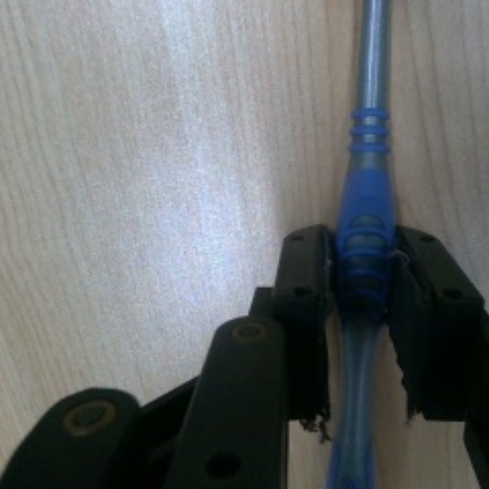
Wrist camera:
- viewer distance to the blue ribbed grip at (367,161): 9.5 centimeters.
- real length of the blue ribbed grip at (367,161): 4.4 centimeters.
